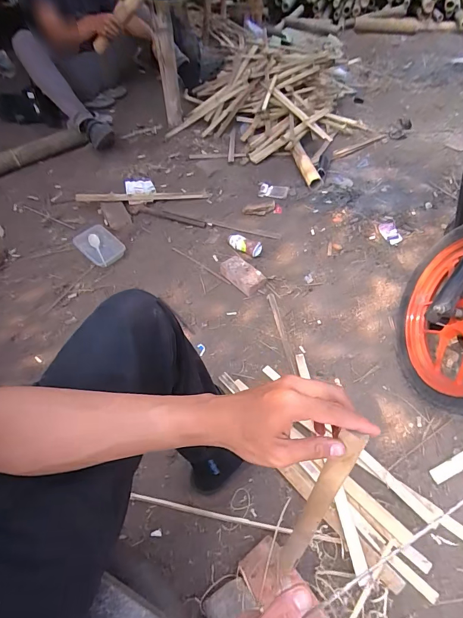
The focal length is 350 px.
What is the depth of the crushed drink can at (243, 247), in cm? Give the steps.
Opposite edges: (228, 239), (261, 252)
Real size ≈ 13.0 cm
Size in the image = sqrt((261 - 228)^2 + (252 - 239)^2) = 35 px
Depth = focal length * real size / size in the image = 350 * 13.0 / 35 = 130.0 cm
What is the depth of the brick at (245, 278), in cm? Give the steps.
Opposite edges: (224, 260), (258, 288)
Real size ≈ 14.8 cm
Size in the image = sqrt((258 - 224)^2 + (288 - 260)^2) = 44 px
Depth = focal length * real size / size in the image = 350 * 14.8 / 44 = 117.7 cm
